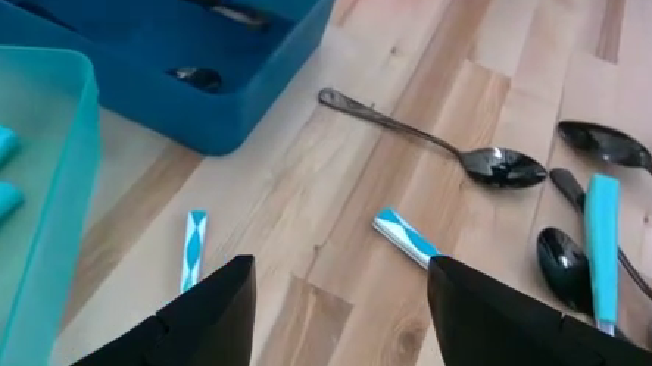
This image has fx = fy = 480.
**Question:** i need the depth for the surface at (239, 83)
Use centimeters. A rough figure will do.
**Answer:** That's 37 centimetres.

**Question:** Which one's further back, the surface at (43, 152) or the surface at (487, 281)?
**Answer:** The surface at (43, 152) is farther.

**Question:** In the actual world, the surface at (468, 93) is how far from the surface at (555, 318) in centimeters? A rough figure will do.
**Answer:** My estimate is 35 centimetres.

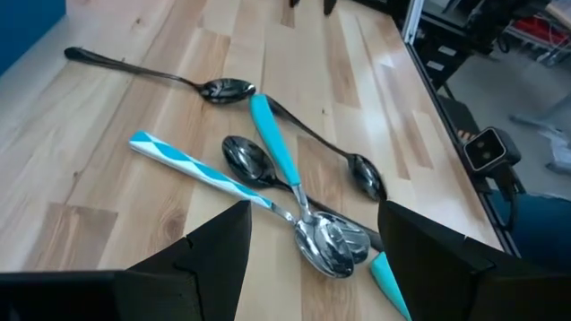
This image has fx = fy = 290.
**Question:** i need the depth for the surface at (21, 39)
Use centimeters. A rough figure will do.
**Answer:** That's 24 centimetres.

**Question:** Which one's further back, the surface at (456, 203) or the surface at (203, 186)?
**Answer:** The surface at (456, 203) is farther.

**Question:** In the actual world, the surface at (117, 202) is how far from the surface at (546, 157) in centimeters? A rough figure will do.
**Answer:** My estimate is 336 centimetres.

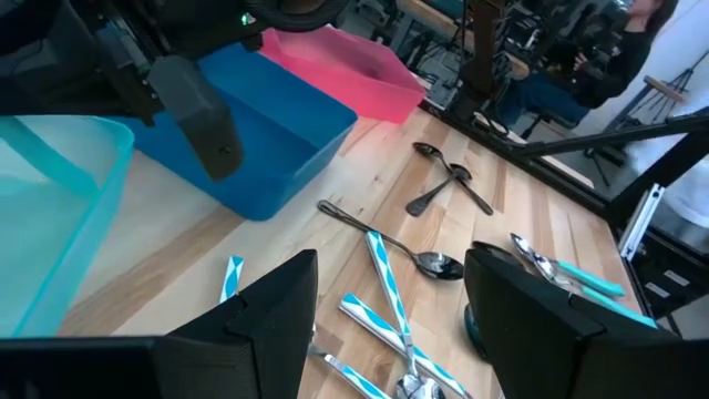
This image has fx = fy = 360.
**Question:** i need the depth for the surface at (433, 351)
Use centimeters. A rough figure will do.
**Answer:** That's 31 centimetres.

**Question:** Which one's further back, the surface at (408, 328) or the surface at (658, 263)?
**Answer:** The surface at (658, 263) is farther.

**Question:** In the actual world, the surface at (248, 305) is how far from the surface at (408, 328) in centimeters? A rough figure will do.
**Answer:** My estimate is 25 centimetres.

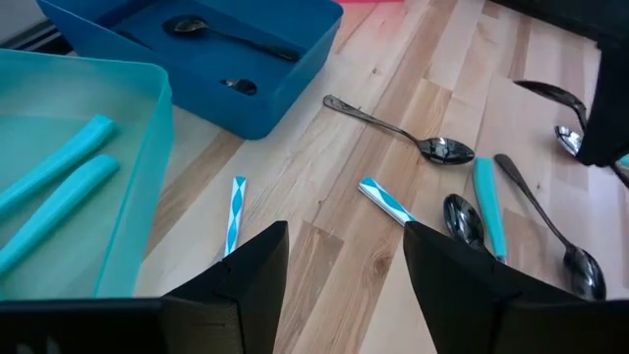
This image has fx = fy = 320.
**Question:** i need the depth for the surface at (85, 202)
Use centimeters. A rough figure will do.
**Answer:** That's 26 centimetres.

**Question:** Which one's further back, the surface at (162, 81) or the surface at (448, 147)?
**Answer:** The surface at (448, 147) is farther.

**Question:** In the actual world, the surface at (416, 197) is how far from the surface at (106, 126) in centimeters? A rough figure will do.
**Answer:** My estimate is 30 centimetres.

